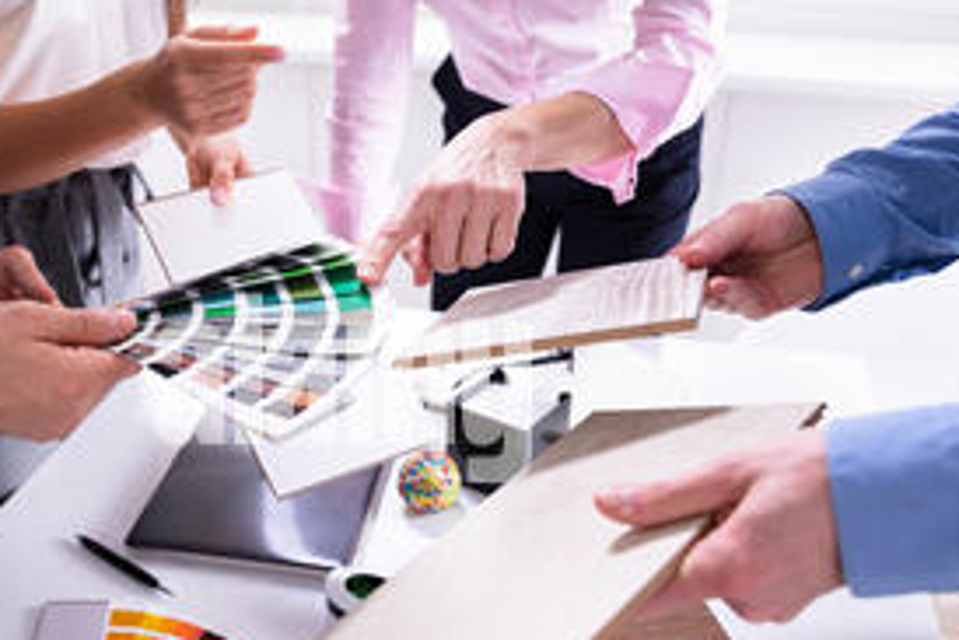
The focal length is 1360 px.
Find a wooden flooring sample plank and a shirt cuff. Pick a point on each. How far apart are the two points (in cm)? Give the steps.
Wooden flooring sample plank: at (509, 596), depth ≈ 76.5 cm
Shirt cuff: at (908, 498), depth ≈ 71.6 cm
Offset in the image plane ≈ 21.3 cm
Depth offset = 76.5 - 71.6 = 4.9 cm
Straight-line distance = √(offset in the image plane² + depth offset²) = √(21.3² + 4.9²) = 21.9 cm
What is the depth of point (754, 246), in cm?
104.0
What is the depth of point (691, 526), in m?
0.77
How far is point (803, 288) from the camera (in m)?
1.03
